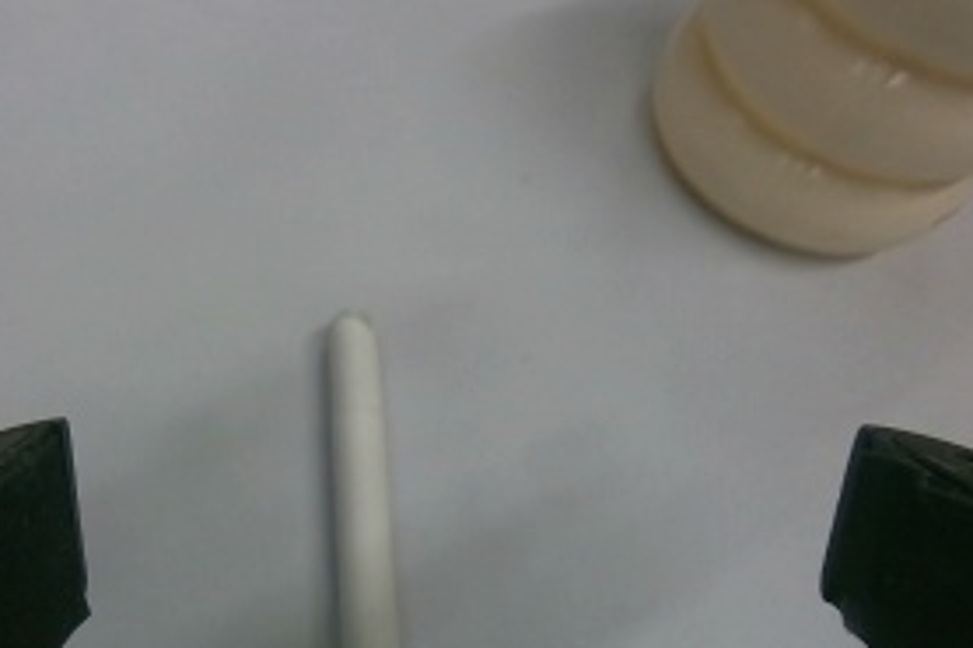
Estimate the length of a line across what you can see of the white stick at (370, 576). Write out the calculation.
True size ~ 1.3 cm
Edges: (337, 578), (393, 575)
Size in the image = sqrt((393 - 337)**2 + (578 - 575)**2) = 56 px
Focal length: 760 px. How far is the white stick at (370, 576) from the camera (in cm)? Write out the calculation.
Distance = focal length * true size / size in the image = 760 * 1.3 / 56 = 17.6 cm
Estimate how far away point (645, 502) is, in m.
0.195
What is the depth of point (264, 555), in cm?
17.8
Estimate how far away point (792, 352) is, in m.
0.220
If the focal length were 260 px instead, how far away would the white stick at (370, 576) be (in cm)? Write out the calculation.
Distance = focal length * true size / size in the image = 260 * 1.3 / 56 = 6.0 cm
